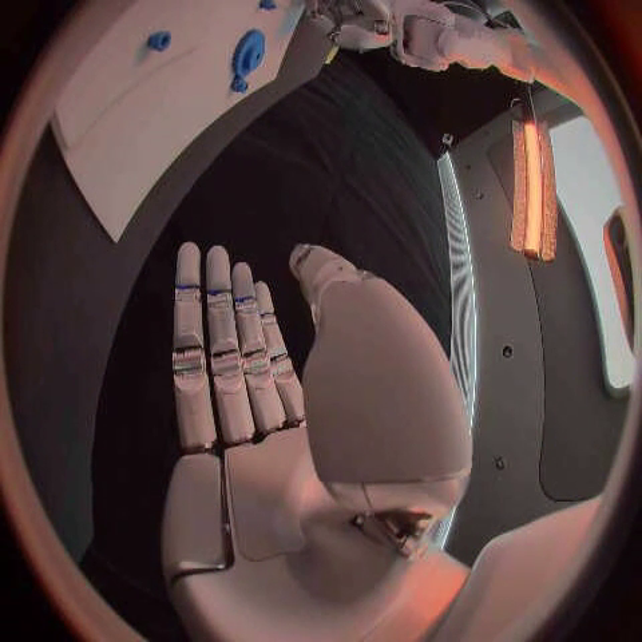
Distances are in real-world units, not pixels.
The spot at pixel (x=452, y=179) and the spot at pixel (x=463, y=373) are 1.90 m apart.
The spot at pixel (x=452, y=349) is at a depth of 1.37 m.
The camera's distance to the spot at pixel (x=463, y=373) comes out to 1.26 m.
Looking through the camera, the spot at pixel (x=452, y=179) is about 1.64 m away.
